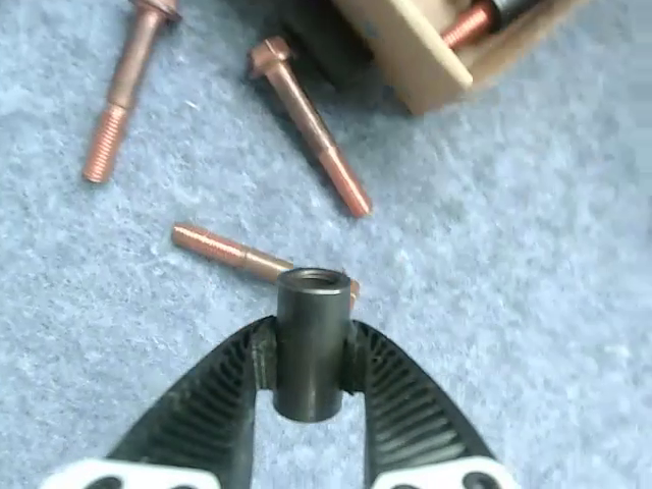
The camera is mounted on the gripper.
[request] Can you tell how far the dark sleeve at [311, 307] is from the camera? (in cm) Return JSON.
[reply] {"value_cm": 11.0}
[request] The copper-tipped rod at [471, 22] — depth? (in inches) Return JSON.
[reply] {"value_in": 6.6}
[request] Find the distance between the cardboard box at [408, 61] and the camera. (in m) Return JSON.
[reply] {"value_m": 0.149}
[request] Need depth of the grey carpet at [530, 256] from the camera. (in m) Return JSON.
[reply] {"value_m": 0.193}
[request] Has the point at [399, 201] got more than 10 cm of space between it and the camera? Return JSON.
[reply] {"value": true}
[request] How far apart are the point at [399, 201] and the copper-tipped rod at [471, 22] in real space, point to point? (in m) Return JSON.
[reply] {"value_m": 0.070}
